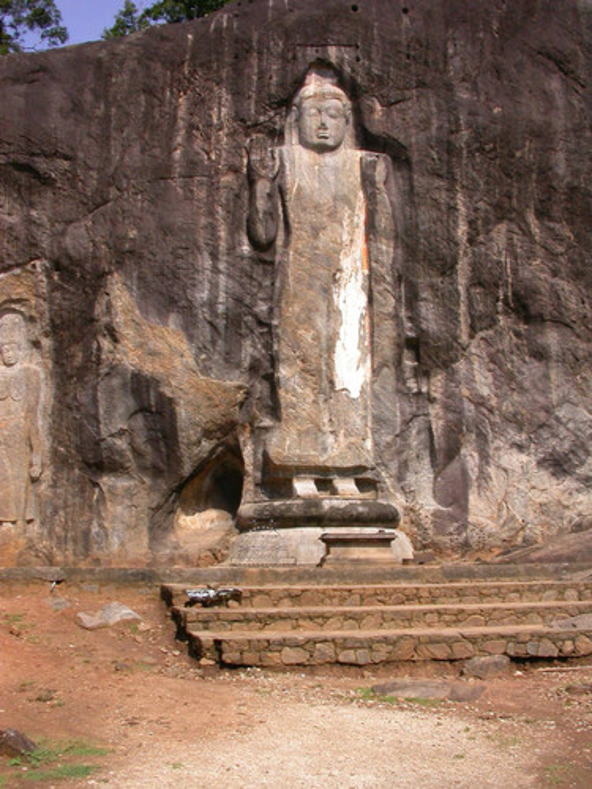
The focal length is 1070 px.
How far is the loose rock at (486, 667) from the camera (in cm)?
752.0
